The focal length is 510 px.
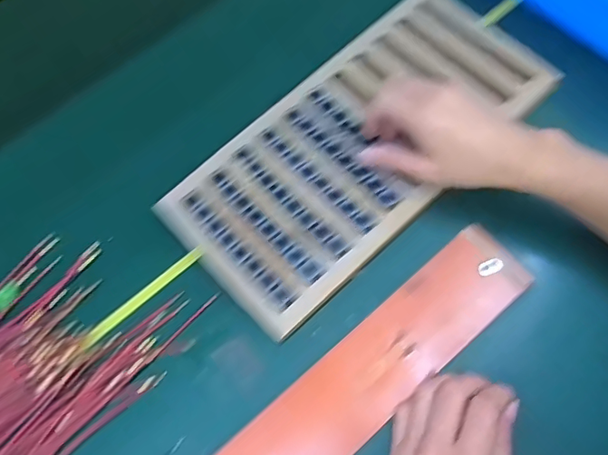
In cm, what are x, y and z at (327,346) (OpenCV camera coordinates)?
(2.1, 10.5, 44.9)

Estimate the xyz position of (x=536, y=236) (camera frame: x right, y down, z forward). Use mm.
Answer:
(205, 8, 439)

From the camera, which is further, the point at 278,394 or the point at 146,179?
the point at 146,179

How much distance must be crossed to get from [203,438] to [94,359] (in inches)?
4.63

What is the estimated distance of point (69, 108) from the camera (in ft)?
2.317

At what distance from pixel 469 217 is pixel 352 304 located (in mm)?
132

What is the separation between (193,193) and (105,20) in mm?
363

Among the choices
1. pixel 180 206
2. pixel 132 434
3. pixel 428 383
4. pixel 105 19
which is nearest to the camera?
pixel 428 383

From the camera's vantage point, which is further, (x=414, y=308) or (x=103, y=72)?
(x=103, y=72)

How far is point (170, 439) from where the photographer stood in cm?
42.5

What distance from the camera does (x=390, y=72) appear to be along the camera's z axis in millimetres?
505

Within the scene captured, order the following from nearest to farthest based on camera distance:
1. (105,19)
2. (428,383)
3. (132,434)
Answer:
(428,383), (132,434), (105,19)

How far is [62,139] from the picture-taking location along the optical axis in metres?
0.707

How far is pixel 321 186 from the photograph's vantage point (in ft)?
1.521

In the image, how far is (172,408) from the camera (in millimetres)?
434

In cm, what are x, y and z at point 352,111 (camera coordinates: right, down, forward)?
(4.6, -11.1, 48.8)

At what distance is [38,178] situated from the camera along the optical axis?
69.5 centimetres

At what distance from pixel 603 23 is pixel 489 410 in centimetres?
37.5

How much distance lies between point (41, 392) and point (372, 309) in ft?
0.943

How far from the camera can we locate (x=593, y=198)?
0.386 m

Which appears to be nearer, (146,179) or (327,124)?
(327,124)

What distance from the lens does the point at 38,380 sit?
44.4 centimetres

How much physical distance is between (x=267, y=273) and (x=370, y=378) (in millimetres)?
124
